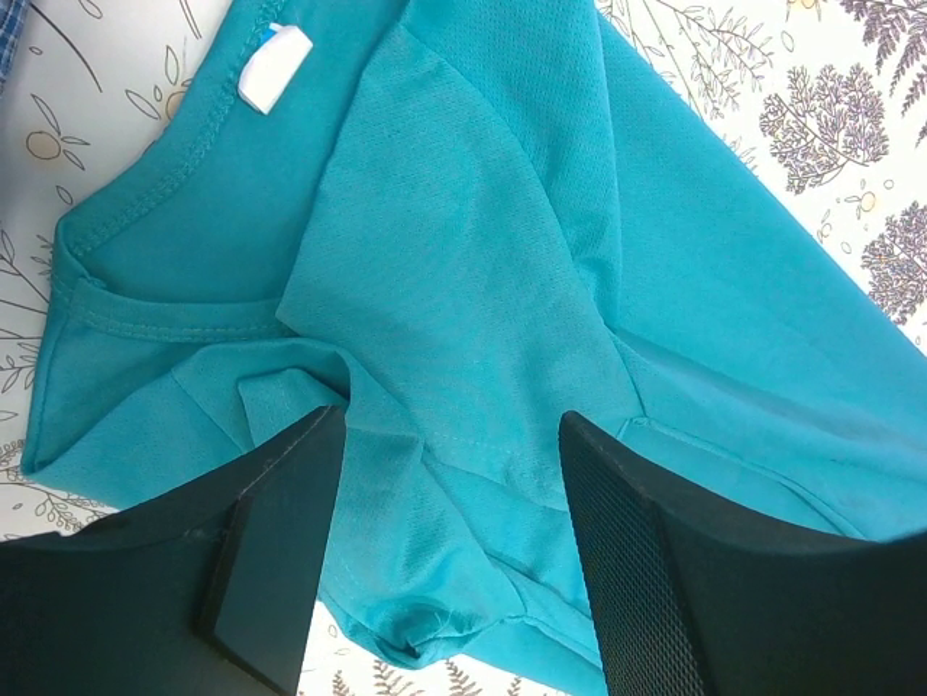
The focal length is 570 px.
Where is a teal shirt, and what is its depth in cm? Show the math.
Position in the image: (478, 232)
Edges: (356, 641), (649, 70)
Apparent size = √((649 - 356)² + (641 - 70)²) = 642 px
True size ≈ 23.9 cm
Distance from the camera = focal length · true size / apparent size = 570 · 23.9 / 642 = 21.2 cm
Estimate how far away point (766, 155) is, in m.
0.24
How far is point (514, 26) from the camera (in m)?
0.17
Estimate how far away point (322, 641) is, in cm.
23.9
